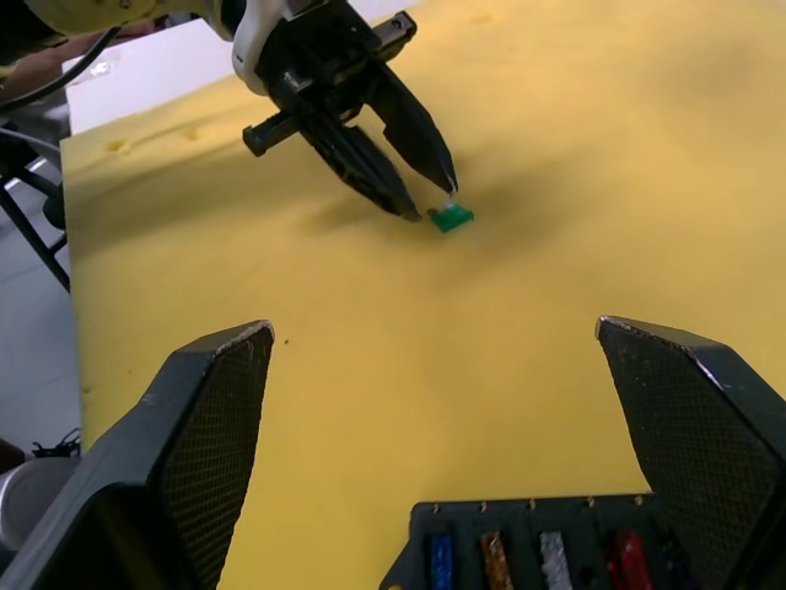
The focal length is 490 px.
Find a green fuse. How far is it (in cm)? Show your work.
Position in the image: (455, 215)
Endpoints: (434, 223), (465, 207)
Size in the image = √((465 - 434)² + (223 - 207)²) = 35 px
Actual size ≈ 1.9 cm
Depth = focal length × actual size / size in the image = 490 × 1.9 / 35 = 26.6 cm
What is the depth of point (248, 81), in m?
0.240
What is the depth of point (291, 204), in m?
0.275
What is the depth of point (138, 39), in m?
0.492
